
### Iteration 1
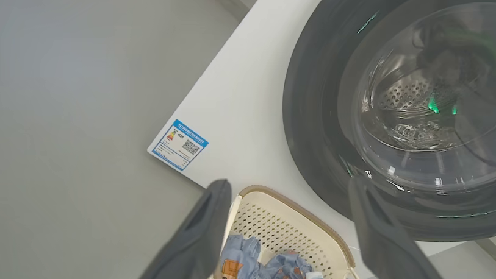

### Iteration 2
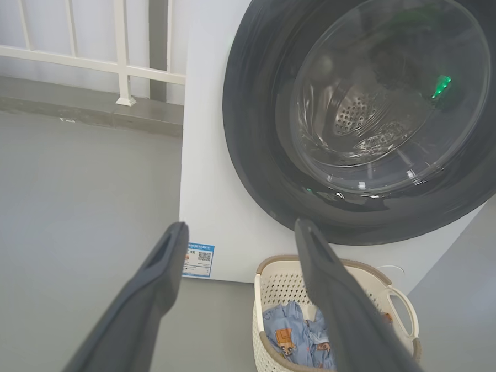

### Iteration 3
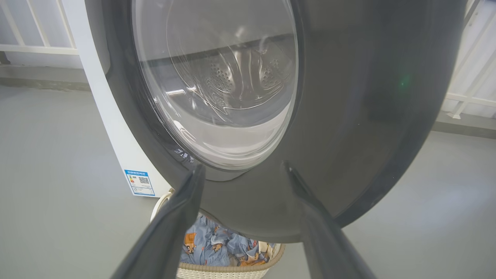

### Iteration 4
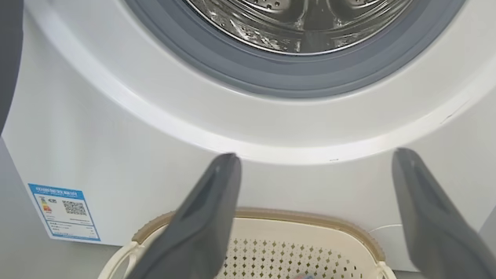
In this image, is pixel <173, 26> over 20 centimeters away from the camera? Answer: Yes
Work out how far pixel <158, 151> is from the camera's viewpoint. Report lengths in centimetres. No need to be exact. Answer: 43 centimeters
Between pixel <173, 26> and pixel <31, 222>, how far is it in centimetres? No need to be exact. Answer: 41 centimeters
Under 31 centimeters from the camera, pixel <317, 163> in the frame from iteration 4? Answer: No
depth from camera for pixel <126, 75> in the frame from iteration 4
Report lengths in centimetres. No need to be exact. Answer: 39 centimeters
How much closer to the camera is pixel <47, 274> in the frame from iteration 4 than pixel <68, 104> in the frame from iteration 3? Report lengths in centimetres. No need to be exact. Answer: 47 centimeters
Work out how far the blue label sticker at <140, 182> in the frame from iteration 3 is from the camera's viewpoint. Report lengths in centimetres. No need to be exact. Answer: 53 centimeters
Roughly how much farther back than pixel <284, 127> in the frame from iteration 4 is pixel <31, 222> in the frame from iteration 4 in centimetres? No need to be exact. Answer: 20 centimeters
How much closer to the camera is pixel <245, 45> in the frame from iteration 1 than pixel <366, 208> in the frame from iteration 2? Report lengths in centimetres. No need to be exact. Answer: 7 centimeters
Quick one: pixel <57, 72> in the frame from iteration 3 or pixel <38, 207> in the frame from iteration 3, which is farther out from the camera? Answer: Pixel <57, 72> in the frame from iteration 3
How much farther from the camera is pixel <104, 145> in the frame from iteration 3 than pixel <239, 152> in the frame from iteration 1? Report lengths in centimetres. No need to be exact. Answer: 27 centimeters
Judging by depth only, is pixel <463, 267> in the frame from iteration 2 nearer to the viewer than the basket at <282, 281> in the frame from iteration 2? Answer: No
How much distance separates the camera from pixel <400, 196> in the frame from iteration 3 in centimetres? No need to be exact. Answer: 69 centimeters
